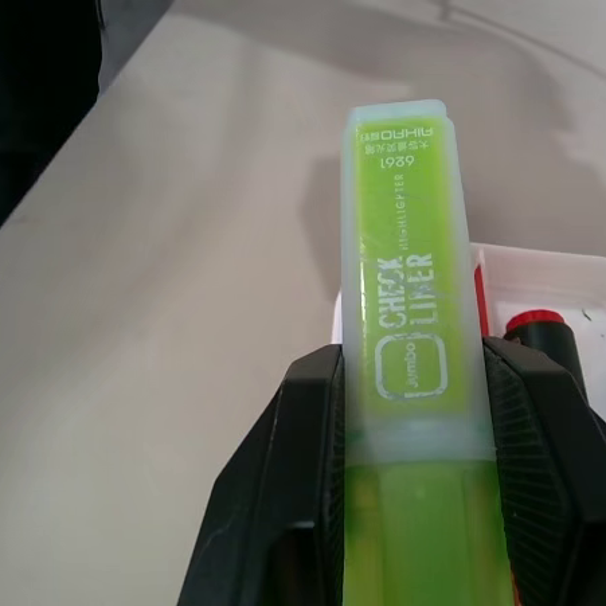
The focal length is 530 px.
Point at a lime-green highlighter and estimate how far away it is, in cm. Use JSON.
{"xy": [405, 309], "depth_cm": 9.5}
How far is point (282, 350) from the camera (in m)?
0.152
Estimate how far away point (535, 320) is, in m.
0.148
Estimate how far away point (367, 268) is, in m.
0.100
